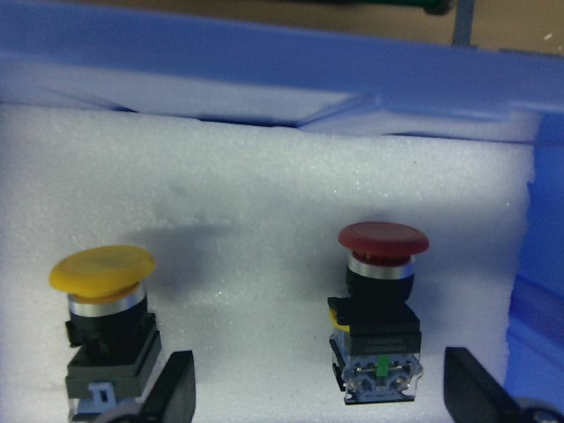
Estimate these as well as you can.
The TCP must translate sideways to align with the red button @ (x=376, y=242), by 2.8cm right.
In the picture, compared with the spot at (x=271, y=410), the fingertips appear higher.
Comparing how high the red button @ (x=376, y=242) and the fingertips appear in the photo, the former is higher.
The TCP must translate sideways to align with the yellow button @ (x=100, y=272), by 8.6cm left.
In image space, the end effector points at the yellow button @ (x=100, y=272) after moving up.
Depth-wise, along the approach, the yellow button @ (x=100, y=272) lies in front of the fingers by 0.6cm.
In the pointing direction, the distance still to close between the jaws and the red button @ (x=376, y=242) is 2.0cm.
